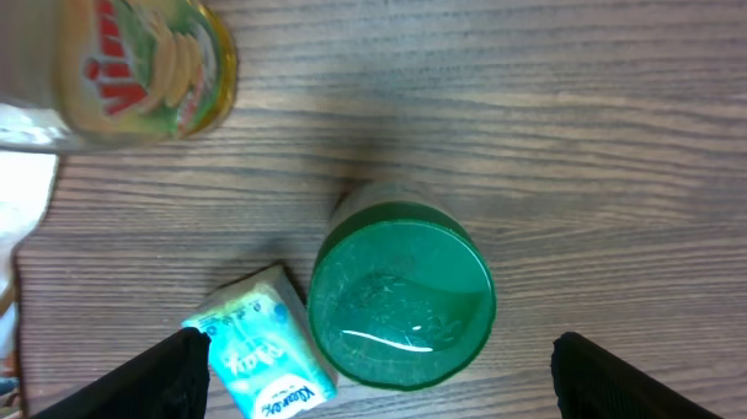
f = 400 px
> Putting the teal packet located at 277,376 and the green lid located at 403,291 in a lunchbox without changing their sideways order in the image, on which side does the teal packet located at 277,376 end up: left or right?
left
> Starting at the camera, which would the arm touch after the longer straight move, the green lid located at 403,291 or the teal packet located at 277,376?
the teal packet
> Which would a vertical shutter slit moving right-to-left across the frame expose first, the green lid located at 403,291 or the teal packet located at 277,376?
the green lid
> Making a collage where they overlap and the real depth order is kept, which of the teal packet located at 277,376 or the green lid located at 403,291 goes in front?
the green lid
